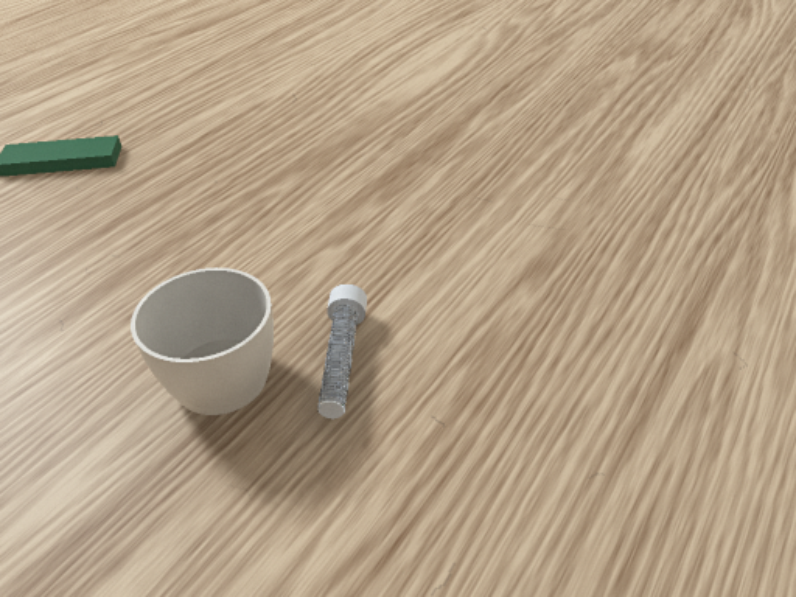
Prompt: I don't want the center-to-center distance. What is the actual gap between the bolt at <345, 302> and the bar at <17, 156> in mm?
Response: 177

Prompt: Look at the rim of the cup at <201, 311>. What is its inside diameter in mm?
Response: 45

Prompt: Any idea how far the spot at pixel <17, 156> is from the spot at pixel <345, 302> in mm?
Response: 229

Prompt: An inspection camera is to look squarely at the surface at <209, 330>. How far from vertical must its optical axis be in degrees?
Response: 74

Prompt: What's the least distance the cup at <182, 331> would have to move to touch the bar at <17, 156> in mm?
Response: 159

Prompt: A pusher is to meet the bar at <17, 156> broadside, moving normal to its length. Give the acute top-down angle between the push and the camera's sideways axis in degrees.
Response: 84

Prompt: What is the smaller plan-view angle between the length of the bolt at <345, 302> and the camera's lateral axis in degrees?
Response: 87

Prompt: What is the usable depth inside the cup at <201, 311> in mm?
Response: 31

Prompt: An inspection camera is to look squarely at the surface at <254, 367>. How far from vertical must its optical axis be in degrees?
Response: 81

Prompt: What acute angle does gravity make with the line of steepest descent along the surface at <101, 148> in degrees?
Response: 89

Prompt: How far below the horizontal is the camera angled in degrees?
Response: 42

